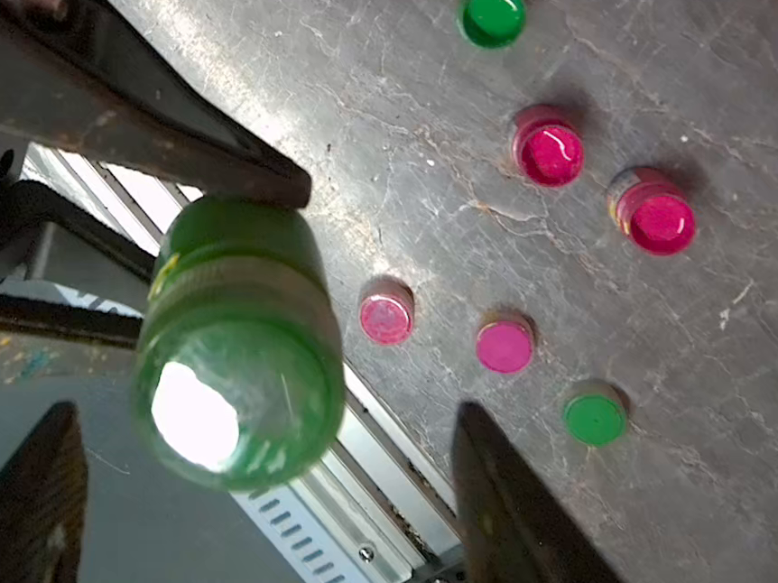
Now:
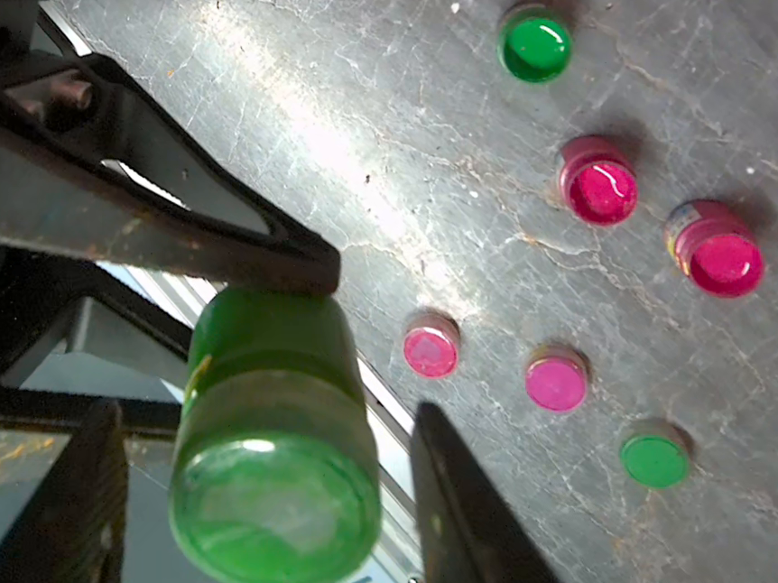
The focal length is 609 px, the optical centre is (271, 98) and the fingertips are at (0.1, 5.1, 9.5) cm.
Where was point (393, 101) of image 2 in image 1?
[356, 71]
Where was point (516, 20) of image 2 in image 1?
out of view
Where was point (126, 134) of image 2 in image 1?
[100, 52]
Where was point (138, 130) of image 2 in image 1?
[113, 49]
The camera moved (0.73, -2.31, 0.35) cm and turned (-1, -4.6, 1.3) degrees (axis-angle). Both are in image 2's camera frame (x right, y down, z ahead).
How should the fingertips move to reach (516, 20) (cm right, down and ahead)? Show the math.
Same point in image 1: out of view, so can't triangulate
Depth ≈ 28.0 cm
Right of the camera ≈ 11.3 cm
Down from the camera ≈ -3.4 cm
Offset = (right, down, depth) - fingertips = (11.3, -3.4, 28.0) - (0.1, 5.1, 9.5) = (11.2, -8.5, 18.5) cm
Between the fingers? no
